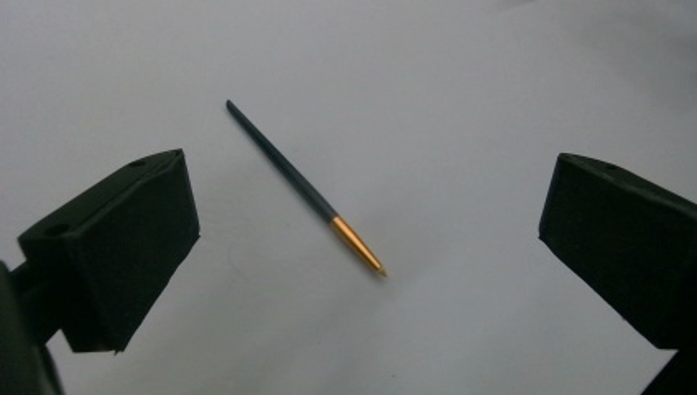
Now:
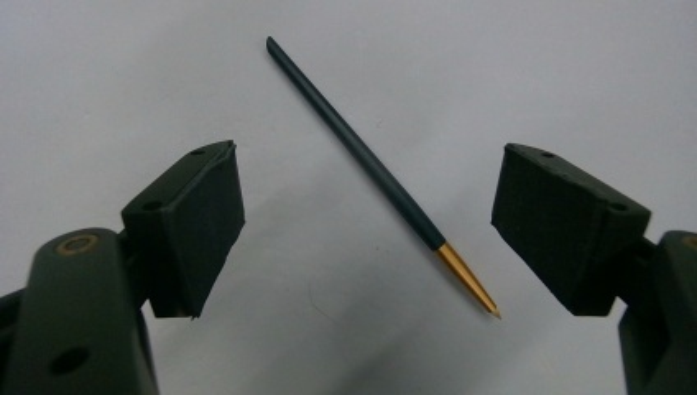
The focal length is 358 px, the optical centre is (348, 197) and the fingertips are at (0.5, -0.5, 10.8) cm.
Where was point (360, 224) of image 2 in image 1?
[276, 207]
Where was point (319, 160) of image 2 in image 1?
[254, 171]
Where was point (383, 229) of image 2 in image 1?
[294, 212]
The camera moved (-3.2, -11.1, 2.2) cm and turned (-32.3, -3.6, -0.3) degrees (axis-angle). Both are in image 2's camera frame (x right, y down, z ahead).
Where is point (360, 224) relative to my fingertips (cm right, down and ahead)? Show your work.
In image 1: (276, 207)
Lens distortion: small
Corrected for the turn = (276, 207) rotated by (32.3, 3.6, 0.3) degrees = (291, -15)
Parallax in y = -15 − 224 = -239 px
Pixels from centre = -15 − 197 = -212 px
Depth = (focal length × move down − pixels from centre × move ahead) / parallax = (358 × (-11.1) − (-212) × 2.2) / (-239) = (-3973.8 − (-466.4)) / (-239) = -3507.4 / (-239) = 14.7 cm
Right of the camera = (x − centre x) × depth / focal length = (360 − 348) × 14.7 / 358 = 0.5 cm
Down from the camera = (y − centre y) × depth / focal length = (224 − 197) × 14.7 / 358 = 1.1 cm
From the fingertips = (right, down, depth) − fingertips = (0.5, 1.1, 14.7) − (0.5, -0.5, 10.8) = (0.0, 1.6, 3.9) cm
Between the fingers? no
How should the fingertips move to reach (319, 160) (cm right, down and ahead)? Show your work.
In image 1: (254, 171)
Lens distortion: small
Corrected for the turn = (254, 171) rotated by (32.3, 3.6, 0.3) degrees = (260, -65)
Parallax in y = -65 − 160 = -225 px
Pixels from centre = -65 − 197 = -262 px
Depth = (focal length × move down − pixels from centre × move ahead) / parallax = (358 × (-11.1) − (-262) × 2.2) / (-225) = (-3973.8 − (-576.4)) / (-225) = -3397.4 / (-225) = 15.1 cm
Right of the camera = (x − centre x) × depth / focal length = (319 − 348) × 15.1 / 358 = -1.2 cm
Down from the camera = (y − centre y) × depth / focal length = (160 − 197) × 15.1 / 358 = -1.6 cm
From the fingertips = (right, down, depth) − fingertips = (-1.2, -1.6, 15.1) − (0.5, -0.5, 10.8) = (-1.7, -1.1, 4.3) cm
Between the fingers? no
